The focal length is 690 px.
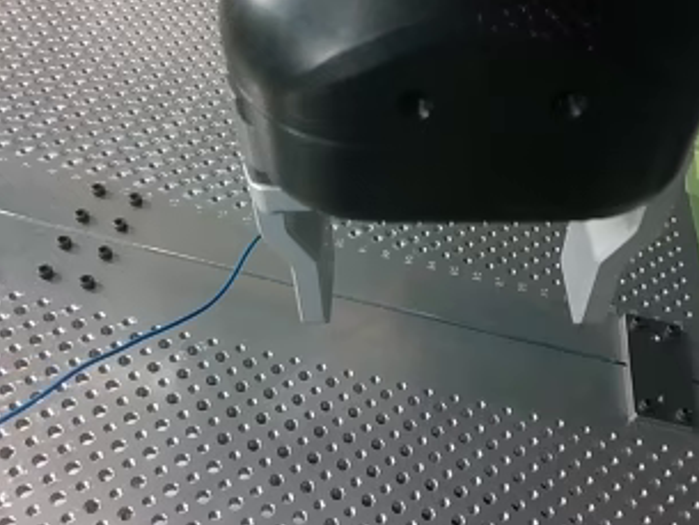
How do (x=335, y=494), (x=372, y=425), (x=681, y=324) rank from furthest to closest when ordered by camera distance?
(x=681, y=324), (x=372, y=425), (x=335, y=494)

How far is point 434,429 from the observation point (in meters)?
0.485

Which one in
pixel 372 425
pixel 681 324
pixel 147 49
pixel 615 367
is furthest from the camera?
pixel 147 49

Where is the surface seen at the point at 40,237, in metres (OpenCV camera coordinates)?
(-0.231, -0.019, 0.542)

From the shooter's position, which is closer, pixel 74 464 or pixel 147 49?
pixel 74 464

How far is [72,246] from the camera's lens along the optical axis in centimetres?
54.1

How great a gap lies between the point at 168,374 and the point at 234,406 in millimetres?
51

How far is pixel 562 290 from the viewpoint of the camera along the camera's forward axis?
58.8 centimetres

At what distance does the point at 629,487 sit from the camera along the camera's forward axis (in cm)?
47.5

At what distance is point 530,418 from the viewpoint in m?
0.502

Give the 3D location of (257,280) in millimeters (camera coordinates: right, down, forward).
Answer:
(-71, 14, 546)

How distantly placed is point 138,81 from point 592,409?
1.652ft

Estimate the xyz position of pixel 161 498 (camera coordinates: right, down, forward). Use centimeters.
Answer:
(-11.3, 14.2, 42.5)

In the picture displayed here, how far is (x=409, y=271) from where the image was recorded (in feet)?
1.889

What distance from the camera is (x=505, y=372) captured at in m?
0.524

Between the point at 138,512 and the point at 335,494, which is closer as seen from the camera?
the point at 138,512

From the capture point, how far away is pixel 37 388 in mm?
462

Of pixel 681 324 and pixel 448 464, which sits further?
pixel 681 324

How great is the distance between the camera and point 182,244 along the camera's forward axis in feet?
1.833

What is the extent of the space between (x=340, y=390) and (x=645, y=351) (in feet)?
0.834

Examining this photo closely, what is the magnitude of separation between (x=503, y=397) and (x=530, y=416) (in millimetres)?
24

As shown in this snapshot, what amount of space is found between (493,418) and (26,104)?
0.481 meters

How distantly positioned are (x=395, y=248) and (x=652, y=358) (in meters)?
0.228
